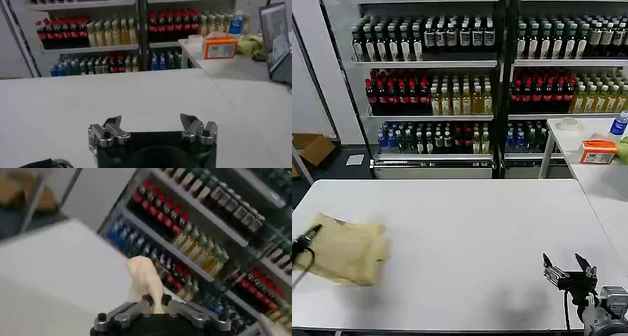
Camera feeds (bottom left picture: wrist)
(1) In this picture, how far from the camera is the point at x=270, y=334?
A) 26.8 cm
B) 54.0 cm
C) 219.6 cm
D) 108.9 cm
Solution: D)
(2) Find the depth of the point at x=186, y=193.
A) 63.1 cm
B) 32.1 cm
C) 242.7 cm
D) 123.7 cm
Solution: D)
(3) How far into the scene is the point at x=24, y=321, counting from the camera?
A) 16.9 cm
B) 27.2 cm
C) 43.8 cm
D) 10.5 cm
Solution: B)
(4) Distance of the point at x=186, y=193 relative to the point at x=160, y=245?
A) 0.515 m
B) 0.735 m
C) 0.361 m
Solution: A)
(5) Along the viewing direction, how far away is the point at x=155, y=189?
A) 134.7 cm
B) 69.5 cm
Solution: A)
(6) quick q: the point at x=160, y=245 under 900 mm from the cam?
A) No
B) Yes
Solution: A)
